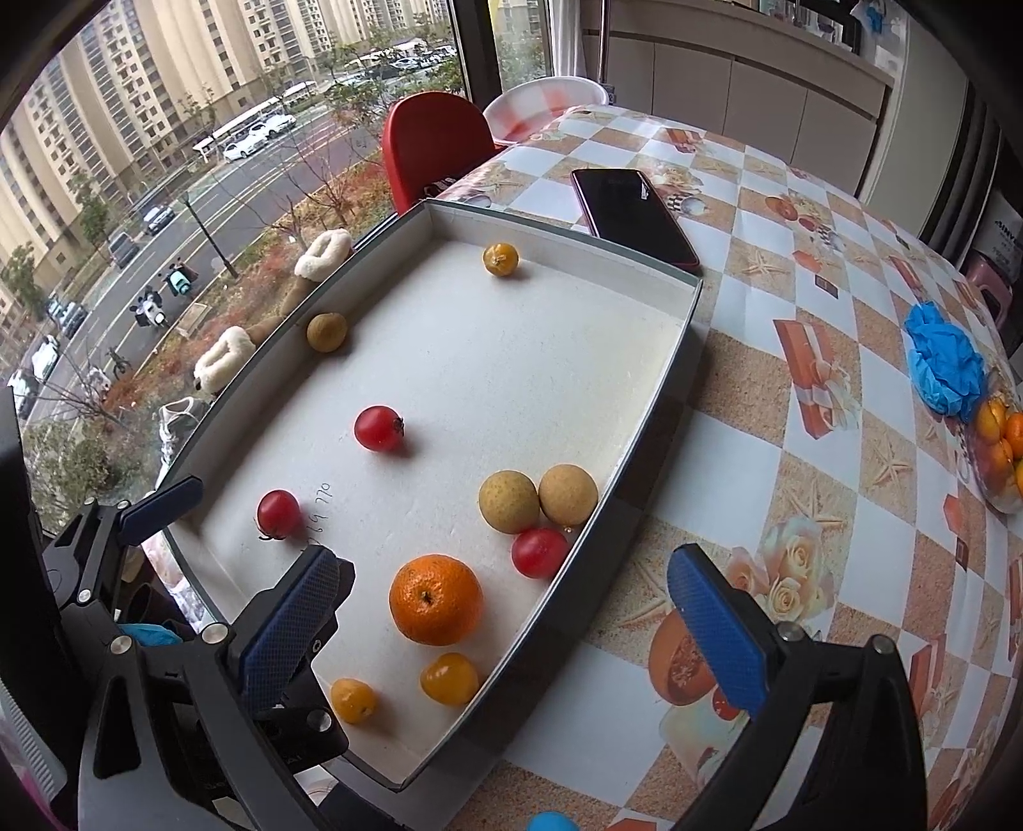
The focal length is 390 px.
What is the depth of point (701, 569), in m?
0.09
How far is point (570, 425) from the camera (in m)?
0.19
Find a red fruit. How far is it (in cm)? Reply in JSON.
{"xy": [538, 549], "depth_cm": 15.1}
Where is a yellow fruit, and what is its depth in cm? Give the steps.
Position in the image: (509, 506)
Opposite edges: (508, 470), (508, 534)
Span in pixels = 534 − 470 = 64 px
True span ≈ 2.6 cm
Depth = focal length × true span / span in pixels = 390 × 2.6 / 64 = 15.8 cm
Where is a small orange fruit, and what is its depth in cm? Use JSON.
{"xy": [435, 598], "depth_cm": 13.4}
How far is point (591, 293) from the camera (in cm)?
23.7
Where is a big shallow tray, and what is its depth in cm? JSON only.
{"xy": [534, 371], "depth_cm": 21.1}
